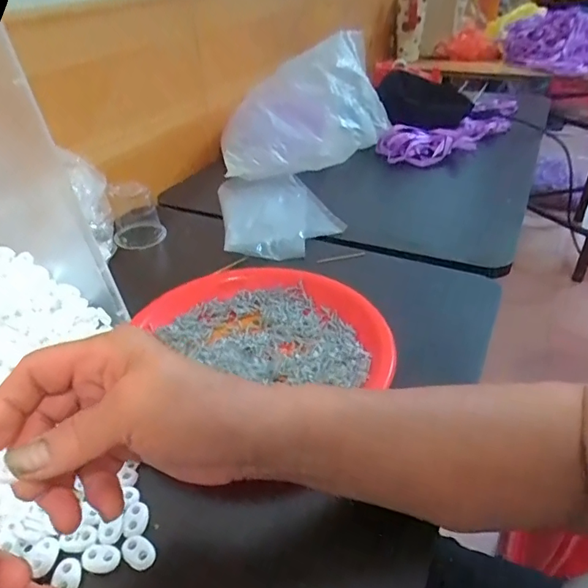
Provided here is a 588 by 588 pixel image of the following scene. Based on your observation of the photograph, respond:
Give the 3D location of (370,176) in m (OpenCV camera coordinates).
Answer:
(0.135, -0.208, 0.874)

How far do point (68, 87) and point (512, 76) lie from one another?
1232 mm

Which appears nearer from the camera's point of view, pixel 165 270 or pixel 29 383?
pixel 29 383

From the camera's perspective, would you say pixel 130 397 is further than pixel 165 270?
No

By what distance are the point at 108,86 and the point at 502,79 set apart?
111.3 centimetres

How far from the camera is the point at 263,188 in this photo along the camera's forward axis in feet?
2.29

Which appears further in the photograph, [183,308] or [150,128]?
[150,128]

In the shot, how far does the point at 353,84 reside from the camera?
0.79 metres

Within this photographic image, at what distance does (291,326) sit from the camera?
0.46 metres

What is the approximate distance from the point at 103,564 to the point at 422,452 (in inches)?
7.78

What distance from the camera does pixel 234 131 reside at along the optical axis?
0.71 m

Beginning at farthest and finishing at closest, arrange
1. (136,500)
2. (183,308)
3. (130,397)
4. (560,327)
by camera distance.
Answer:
1. (560,327)
2. (183,308)
3. (136,500)
4. (130,397)

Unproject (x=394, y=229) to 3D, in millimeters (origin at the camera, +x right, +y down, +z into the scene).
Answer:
(209, -134, 1032)

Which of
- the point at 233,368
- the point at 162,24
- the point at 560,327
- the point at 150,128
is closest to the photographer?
the point at 233,368

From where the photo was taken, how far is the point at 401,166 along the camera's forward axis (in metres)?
0.83

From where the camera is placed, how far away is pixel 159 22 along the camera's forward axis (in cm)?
79.3

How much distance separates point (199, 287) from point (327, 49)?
514 millimetres

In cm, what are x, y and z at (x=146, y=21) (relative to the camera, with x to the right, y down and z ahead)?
(-24.1, -44.7, 80.8)

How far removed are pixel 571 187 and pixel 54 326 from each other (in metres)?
2.41

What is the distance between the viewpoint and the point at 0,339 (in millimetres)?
394

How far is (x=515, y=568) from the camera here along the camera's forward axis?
1.379 feet

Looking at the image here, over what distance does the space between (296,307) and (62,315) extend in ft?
0.70

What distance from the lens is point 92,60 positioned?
922mm
